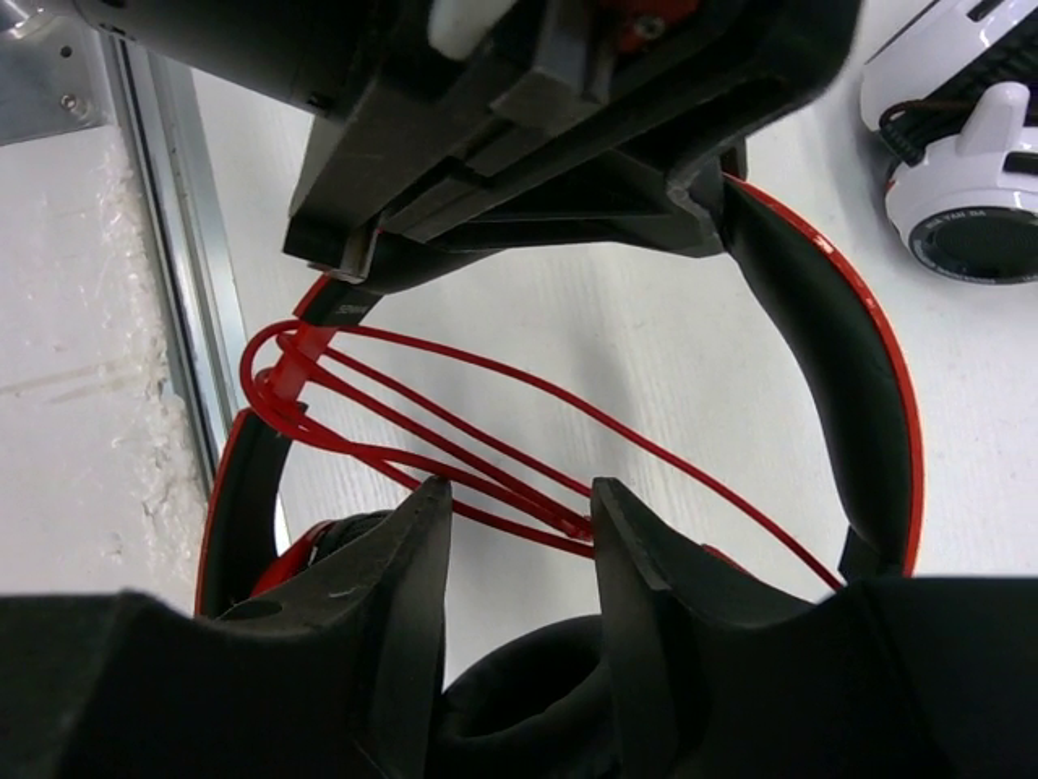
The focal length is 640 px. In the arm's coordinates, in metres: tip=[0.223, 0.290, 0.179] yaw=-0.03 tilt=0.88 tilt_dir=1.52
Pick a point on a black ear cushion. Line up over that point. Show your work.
Black ear cushion: at (516, 737)
Going straight down, the gripper lands at: (510, 451)
Error right in the picture ≈ -0.001 m
Error up in the picture ≈ -0.062 m
Picture right, in the arm's axes = (cos(yaw), sin(yaw)) = (cos(-0.03), sin(-0.03)) = (1.000, -0.030)
Picture up, in the arm's axes = (-sin(yaw), cos(yaw)) = (0.030, 1.000)
Move = error right × picture right + error up × picture up = -0.001 × (1.000, -0.030) + (-0.062) × (0.030, 1.000) = (-0.003, -0.062) m
Goal = tip + move = (0.223, 0.290) + (-0.003, -0.062) = (0.220, 0.228) m
Length of the move = √((-0.003)² + (-0.062)²) = 0.062 m
Lined up to begin with (within 0.02 m)? 0.062 ≥ 0.02, so no
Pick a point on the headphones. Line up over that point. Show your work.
Headphones: at (949, 88)
Going straight down, the gripper lands at: (510, 451)
Error right in the picture ≈ 0.191 m
Error up in the picture ≈ 0.161 m
Picture right, in the arm's axes = (cos(yaw), sin(yaw)) = (cos(-0.03), sin(-0.03)) = (1.000, -0.030)
Picture up, in the arm's axes = (-sin(yaw), cos(yaw)) = (0.030, 1.000)
Move = error right × picture right + error up × picture up = 0.191 × (1.000, -0.030) + 0.161 × (0.030, 1.000) = (0.196, 0.155) m
Goal = tip + move = (0.223, 0.290) + (0.196, 0.155) = (0.419, 0.445) m
Length of the move = √(0.196² + 0.155²) = 0.250 m
Lined up to begin with (within 0.02 m)? 0.250 ≥ 0.02, so no
